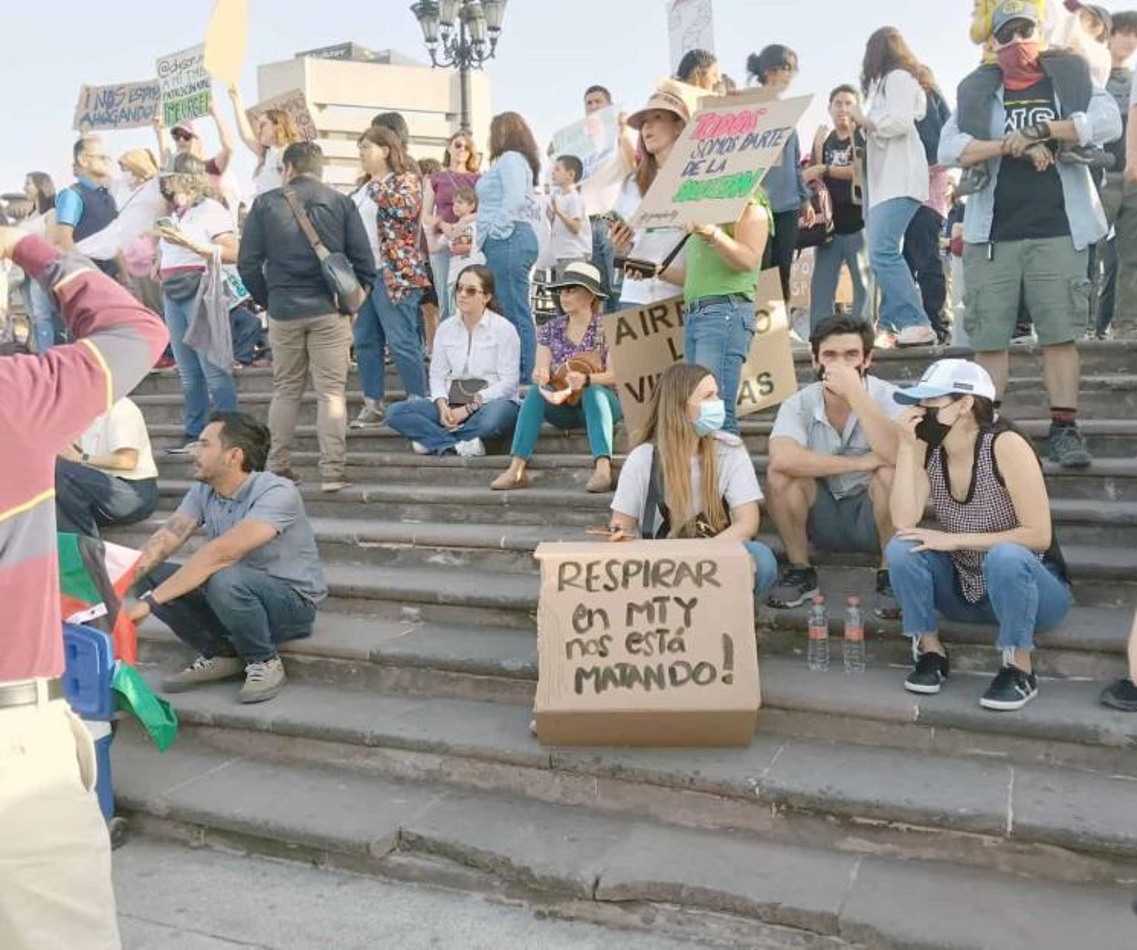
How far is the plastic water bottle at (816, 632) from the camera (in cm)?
383.0
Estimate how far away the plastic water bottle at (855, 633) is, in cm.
377.5
